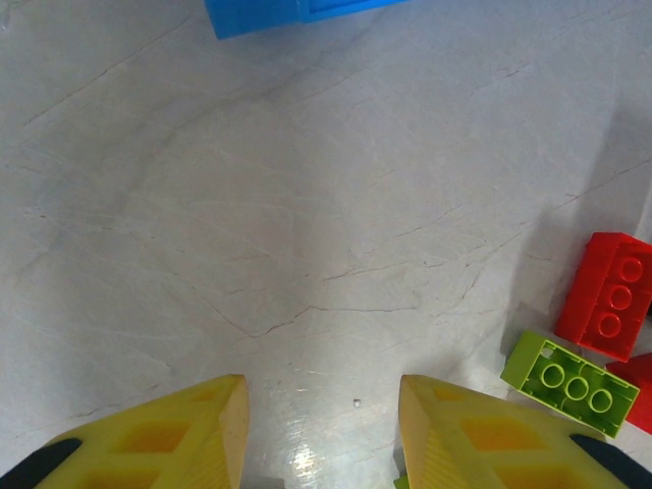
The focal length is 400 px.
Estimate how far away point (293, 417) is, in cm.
22.2
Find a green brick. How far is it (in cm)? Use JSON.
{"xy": [572, 371], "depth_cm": 21.6}
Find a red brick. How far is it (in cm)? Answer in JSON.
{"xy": [611, 295], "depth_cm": 21.4}
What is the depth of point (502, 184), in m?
0.226
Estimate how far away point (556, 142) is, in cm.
22.8
